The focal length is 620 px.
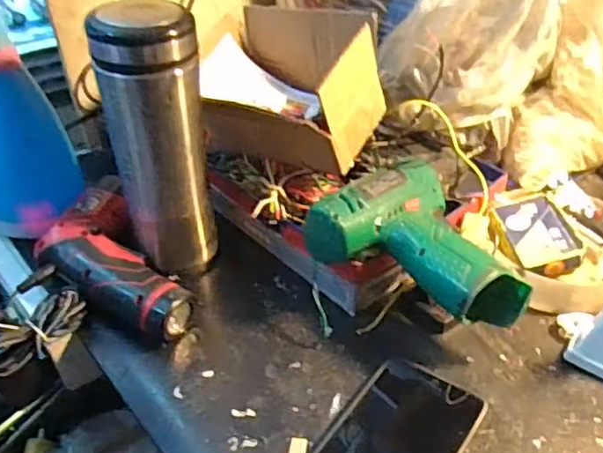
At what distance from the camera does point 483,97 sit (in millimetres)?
558

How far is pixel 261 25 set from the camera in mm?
566

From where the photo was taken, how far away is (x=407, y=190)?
1.539 ft

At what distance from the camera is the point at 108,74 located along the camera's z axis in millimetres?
432

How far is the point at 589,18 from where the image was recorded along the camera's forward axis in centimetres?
54.2

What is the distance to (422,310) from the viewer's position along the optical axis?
0.48 metres

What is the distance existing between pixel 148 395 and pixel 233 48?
1.003 ft

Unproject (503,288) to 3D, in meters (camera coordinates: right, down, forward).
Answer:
(0.136, 0.043, 0.404)

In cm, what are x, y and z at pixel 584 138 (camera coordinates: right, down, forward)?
(25.9, -7.7, 56.7)

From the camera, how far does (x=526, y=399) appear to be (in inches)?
16.07

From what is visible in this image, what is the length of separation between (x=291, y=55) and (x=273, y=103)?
43 millimetres

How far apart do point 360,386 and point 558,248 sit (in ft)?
0.64

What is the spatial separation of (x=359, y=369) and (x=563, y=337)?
160 millimetres

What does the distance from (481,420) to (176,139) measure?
288 mm

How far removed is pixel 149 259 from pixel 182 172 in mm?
85

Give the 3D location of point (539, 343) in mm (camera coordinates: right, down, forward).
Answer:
(181, 90, 453)

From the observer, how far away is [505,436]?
0.39 meters

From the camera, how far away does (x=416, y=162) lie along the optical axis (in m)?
0.50
